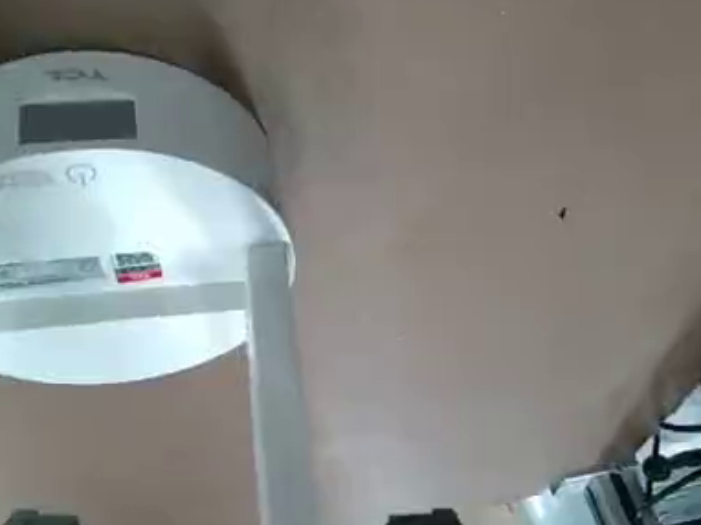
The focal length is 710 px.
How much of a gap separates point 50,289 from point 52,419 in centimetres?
15.2

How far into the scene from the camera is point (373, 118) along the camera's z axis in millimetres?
230

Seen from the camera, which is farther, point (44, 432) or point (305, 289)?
point (44, 432)

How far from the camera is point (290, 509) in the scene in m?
0.160

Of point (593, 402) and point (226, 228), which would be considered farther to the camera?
point (593, 402)

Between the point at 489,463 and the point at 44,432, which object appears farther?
the point at 489,463

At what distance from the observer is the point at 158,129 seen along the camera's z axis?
0.176 m

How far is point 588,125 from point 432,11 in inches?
3.32

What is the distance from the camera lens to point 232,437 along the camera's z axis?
407mm

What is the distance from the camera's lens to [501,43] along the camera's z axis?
0.218 metres

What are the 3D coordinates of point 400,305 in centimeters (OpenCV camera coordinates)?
(2.2, 2.0, 32.8)

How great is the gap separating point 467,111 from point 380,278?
91mm

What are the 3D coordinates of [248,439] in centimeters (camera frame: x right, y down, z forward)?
(-6.1, 10.5, 41.3)

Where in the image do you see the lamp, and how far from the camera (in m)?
[85,241], 0.190 m

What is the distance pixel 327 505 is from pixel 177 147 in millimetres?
440

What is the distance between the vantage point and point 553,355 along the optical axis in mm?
411

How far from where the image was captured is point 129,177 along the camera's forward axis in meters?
0.174

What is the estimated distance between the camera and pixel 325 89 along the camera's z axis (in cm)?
21.5
